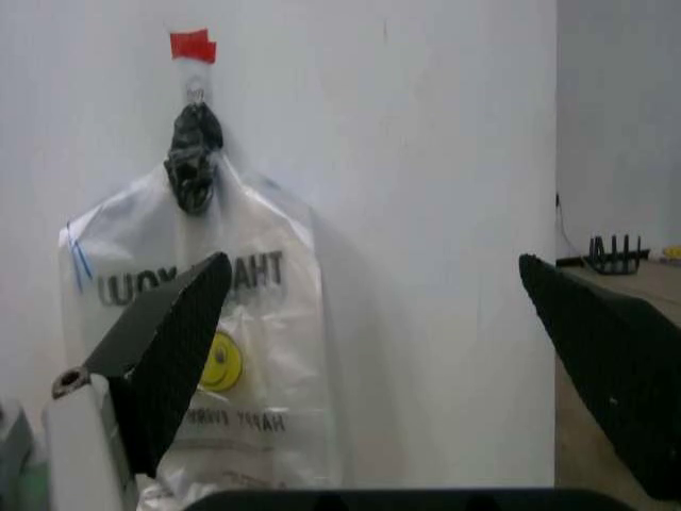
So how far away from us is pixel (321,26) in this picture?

46.6 cm

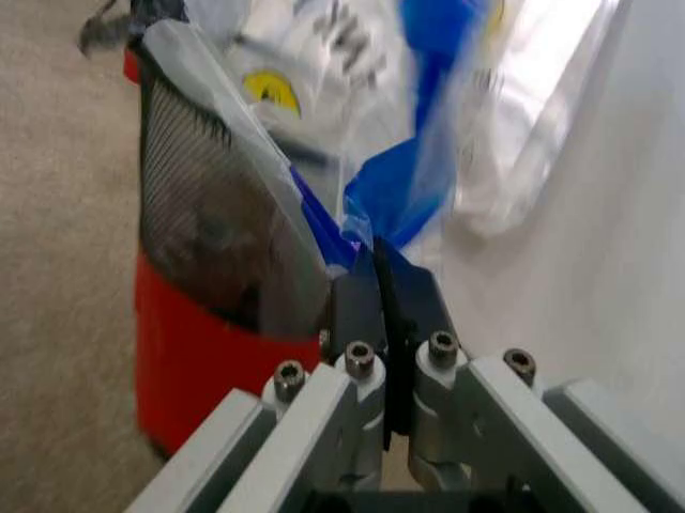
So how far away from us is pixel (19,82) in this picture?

70.5 cm

